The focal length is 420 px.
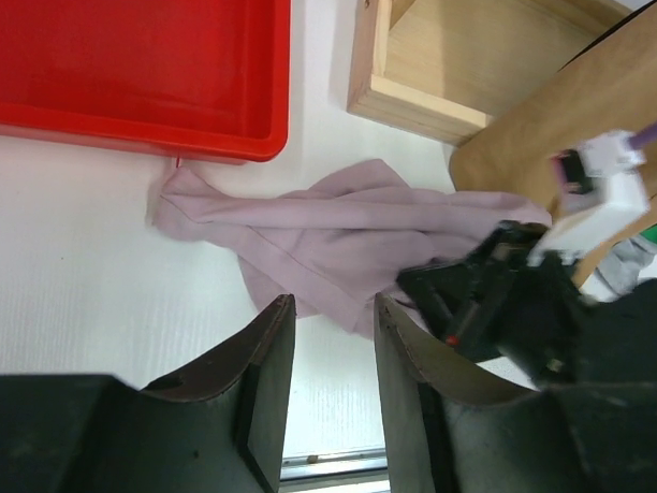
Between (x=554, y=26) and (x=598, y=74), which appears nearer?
(x=598, y=74)

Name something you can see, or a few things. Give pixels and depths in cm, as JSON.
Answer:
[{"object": "red tray", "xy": [132, 57], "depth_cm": 34.9}, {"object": "wooden rack", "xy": [411, 100], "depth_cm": 39.1}, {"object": "table", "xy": [68, 294], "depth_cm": 31.3}]

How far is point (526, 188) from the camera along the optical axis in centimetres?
44.0

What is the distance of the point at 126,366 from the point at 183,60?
0.260m

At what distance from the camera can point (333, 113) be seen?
41.8 centimetres

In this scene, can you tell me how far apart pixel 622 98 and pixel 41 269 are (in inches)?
19.72

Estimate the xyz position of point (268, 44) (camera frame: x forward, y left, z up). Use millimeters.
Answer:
(333, 47, 160)

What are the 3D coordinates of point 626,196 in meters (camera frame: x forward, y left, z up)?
(0.220, -0.159, 0.027)

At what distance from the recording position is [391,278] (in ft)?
1.158

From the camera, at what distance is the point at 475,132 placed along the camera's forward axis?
0.433 m

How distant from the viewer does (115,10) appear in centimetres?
34.9

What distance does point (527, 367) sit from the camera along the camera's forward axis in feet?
0.791

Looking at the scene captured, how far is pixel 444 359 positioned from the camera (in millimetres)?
87

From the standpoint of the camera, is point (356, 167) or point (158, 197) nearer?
point (158, 197)

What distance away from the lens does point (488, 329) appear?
0.256 meters

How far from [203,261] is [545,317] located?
25.8 cm

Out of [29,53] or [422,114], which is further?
[422,114]

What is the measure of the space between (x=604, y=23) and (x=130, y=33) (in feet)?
1.956
